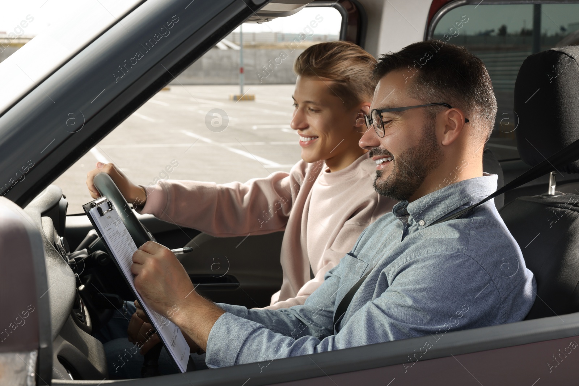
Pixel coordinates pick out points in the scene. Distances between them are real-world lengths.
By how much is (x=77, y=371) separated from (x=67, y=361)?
0.12ft

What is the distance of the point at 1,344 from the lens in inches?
27.9

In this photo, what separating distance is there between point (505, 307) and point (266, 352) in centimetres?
57

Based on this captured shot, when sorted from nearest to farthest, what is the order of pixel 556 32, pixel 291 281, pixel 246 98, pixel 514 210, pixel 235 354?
pixel 235 354 < pixel 514 210 < pixel 291 281 < pixel 556 32 < pixel 246 98

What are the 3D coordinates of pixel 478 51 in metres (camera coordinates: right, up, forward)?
(0.89, 0.67, 2.52)

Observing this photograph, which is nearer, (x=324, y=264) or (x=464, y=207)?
(x=464, y=207)

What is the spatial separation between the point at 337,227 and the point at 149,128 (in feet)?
43.1

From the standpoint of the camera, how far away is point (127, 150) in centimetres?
1097

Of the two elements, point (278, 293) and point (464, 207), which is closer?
point (464, 207)

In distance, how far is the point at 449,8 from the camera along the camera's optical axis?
2.26 meters

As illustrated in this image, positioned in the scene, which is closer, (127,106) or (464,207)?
(127,106)

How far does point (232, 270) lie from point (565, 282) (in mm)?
1540

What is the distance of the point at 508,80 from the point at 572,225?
1.45 meters

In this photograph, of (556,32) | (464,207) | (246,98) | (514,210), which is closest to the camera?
(464,207)

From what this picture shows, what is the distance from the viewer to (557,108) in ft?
5.19

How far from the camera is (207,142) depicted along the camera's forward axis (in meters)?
12.5

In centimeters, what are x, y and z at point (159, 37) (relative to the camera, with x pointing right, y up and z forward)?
(-22, 26, 90)

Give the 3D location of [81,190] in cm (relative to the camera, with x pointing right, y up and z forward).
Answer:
(-241, 3, 621)

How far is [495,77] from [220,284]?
164 centimetres

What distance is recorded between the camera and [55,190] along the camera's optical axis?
1958 millimetres

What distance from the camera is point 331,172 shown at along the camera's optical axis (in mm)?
2123

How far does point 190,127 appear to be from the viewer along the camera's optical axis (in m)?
14.8

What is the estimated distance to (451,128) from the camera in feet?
4.64
